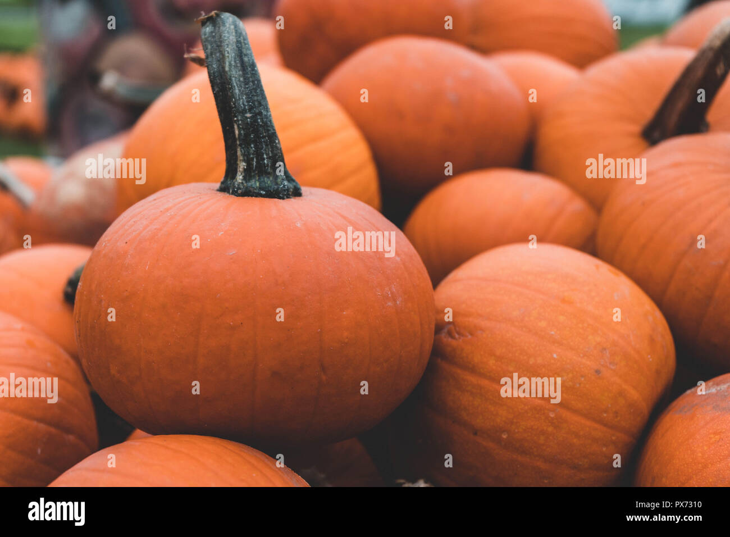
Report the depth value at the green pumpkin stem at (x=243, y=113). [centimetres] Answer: 50.7
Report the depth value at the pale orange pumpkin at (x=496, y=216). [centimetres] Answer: 67.8
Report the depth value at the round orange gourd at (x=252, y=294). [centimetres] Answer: 46.3
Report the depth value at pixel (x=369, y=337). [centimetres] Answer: 48.0
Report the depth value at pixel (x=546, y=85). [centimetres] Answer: 84.8
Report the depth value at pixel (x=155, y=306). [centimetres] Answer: 46.7
